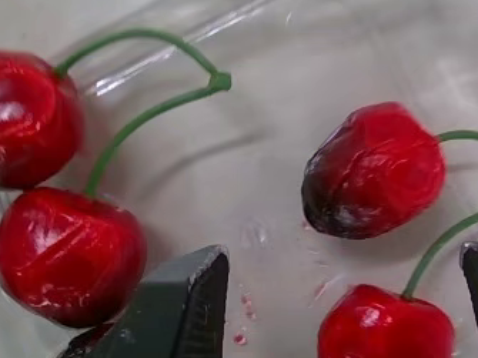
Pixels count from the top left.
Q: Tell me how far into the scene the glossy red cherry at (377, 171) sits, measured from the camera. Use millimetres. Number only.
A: 113
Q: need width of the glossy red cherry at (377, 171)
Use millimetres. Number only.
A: 31
